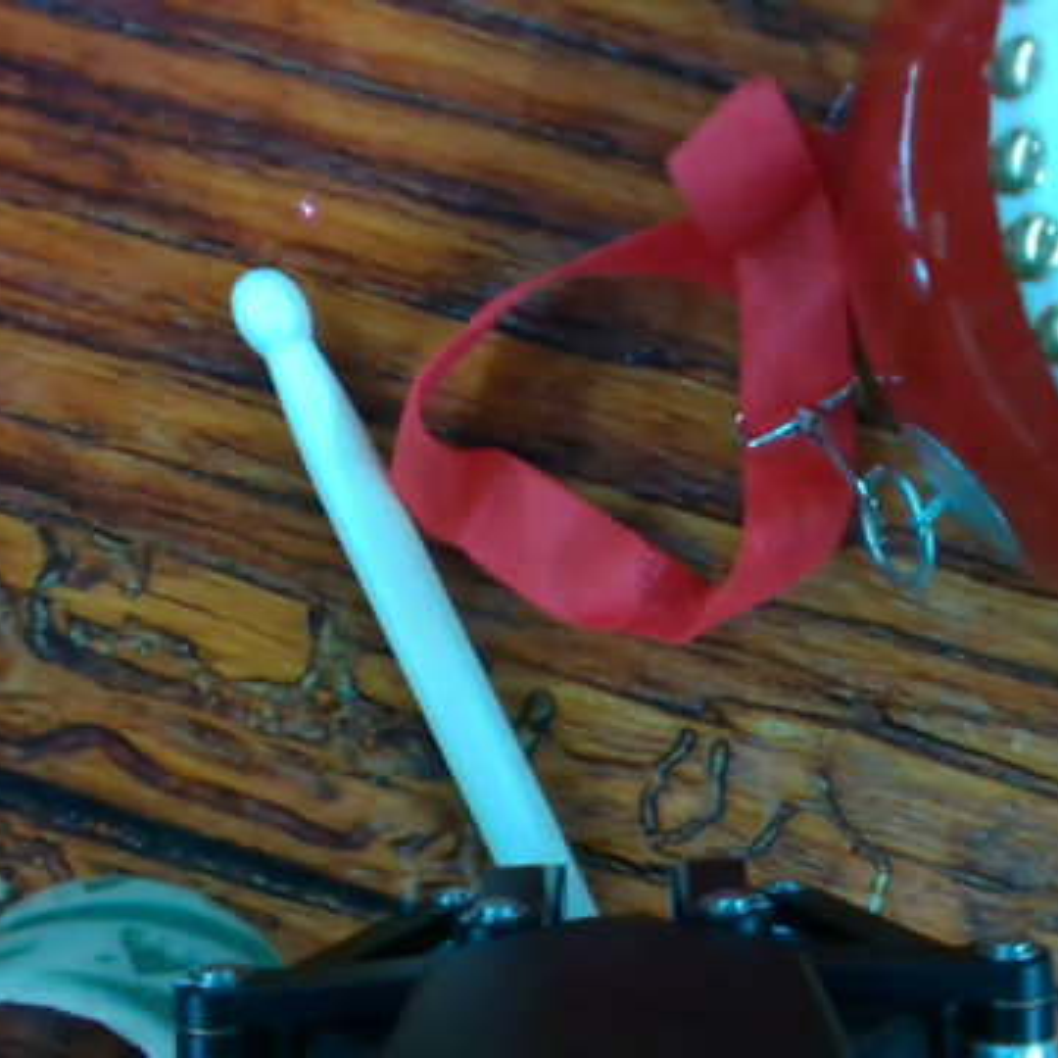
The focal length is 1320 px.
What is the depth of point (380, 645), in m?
0.29
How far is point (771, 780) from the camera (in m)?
0.30
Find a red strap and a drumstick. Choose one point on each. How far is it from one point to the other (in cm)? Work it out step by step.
Red strap: pixel (750, 248), depth ≈ 26.7 cm
Drumstick: pixel (418, 618), depth ≈ 28.4 cm
Offset across the image ≈ 10.3 cm
Depth offset = 28.4 - 26.7 = 1.7 cm
Straight-line distance = sqrt(offset across the image^2 + depth offset^2) = sqrt(10.3^2 + 1.7^2) = 10.4 cm
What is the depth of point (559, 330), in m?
0.29
